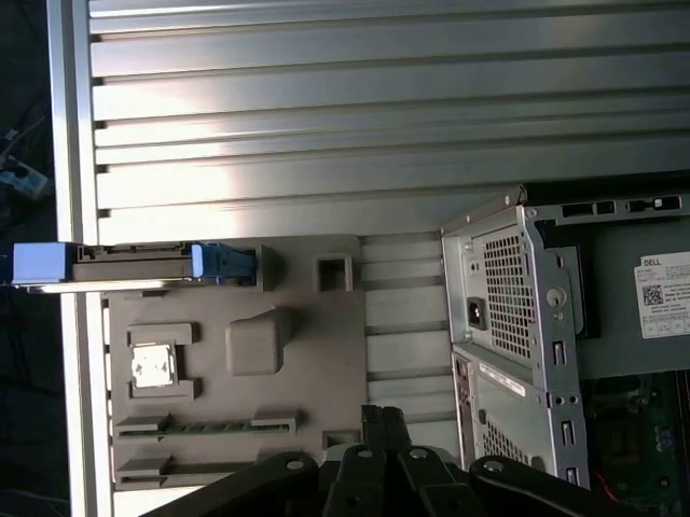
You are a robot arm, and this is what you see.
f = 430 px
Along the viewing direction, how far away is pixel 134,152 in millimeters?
The camera is 378 millimeters from pixel 134,152.
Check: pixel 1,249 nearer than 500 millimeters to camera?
no
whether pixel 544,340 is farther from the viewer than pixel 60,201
no
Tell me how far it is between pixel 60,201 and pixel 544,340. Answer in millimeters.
About 398 millimeters, straight-line.
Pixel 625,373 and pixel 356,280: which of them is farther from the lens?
The farther one is pixel 356,280.
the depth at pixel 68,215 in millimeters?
That's 373 millimeters.
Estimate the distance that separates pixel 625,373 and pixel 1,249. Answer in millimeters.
Around 1476 millimeters, point to point.
